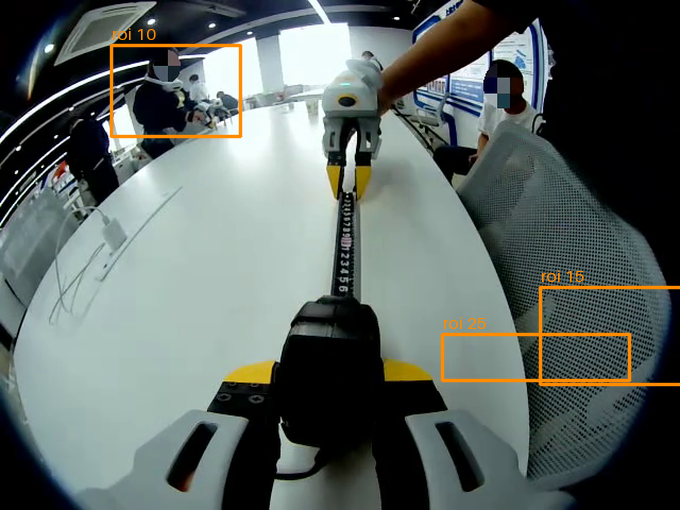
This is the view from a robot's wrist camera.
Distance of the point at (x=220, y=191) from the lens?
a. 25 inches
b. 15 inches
b. 15 inches
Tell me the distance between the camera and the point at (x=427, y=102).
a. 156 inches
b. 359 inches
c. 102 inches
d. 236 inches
c. 102 inches
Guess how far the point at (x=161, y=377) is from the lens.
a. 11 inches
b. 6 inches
b. 6 inches
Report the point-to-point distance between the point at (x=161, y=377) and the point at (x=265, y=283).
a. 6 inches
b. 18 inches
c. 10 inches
a. 6 inches
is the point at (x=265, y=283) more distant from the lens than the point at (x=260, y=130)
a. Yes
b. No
b. No
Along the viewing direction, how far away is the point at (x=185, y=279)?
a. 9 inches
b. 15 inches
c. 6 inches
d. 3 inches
a. 9 inches
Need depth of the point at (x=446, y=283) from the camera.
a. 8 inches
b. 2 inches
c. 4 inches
a. 8 inches
